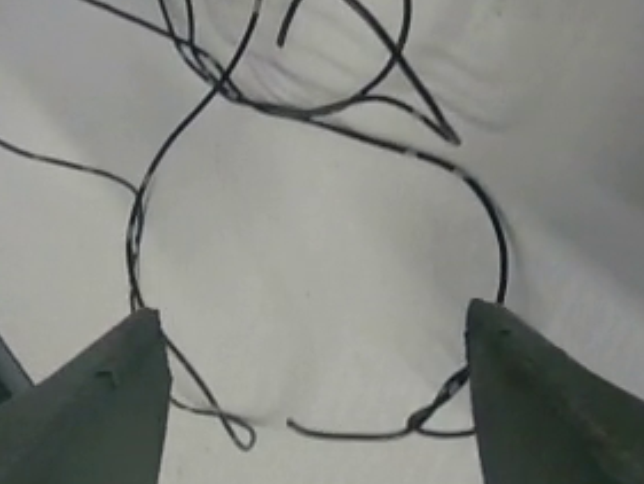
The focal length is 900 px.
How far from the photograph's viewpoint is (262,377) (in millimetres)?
246

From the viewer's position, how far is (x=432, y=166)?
188 mm

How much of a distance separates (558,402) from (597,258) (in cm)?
7.1

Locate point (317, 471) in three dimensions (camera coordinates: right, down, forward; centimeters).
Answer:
(-0.1, 6.0, 23.7)

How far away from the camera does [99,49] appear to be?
27.6 cm

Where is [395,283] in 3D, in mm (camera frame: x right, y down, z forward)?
(17, 9, 202)

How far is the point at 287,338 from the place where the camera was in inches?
9.25

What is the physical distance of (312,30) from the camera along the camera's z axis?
0.675 ft

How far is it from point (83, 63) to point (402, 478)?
6.44 inches

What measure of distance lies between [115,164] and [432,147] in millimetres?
129

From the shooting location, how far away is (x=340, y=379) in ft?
0.73

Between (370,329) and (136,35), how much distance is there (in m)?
0.11

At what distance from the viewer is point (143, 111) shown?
0.26 metres

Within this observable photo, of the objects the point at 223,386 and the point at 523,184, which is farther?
the point at 223,386

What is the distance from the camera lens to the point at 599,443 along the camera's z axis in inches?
3.46

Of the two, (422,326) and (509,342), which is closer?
(509,342)

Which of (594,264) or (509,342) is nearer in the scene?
(509,342)
